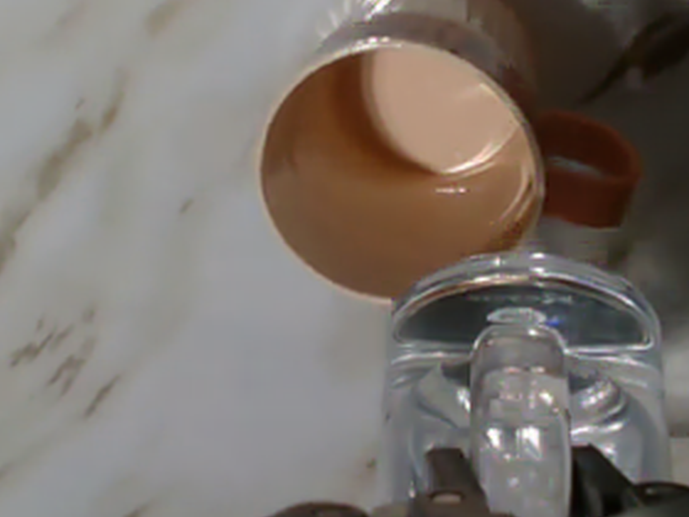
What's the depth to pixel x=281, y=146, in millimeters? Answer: 337 mm
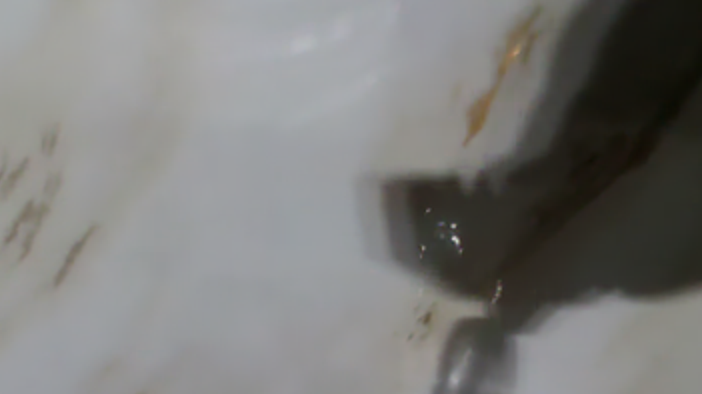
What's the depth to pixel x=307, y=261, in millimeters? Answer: 303 mm
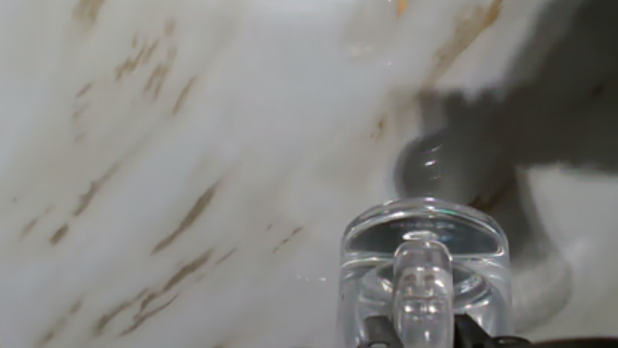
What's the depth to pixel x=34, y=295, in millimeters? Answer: 491 mm
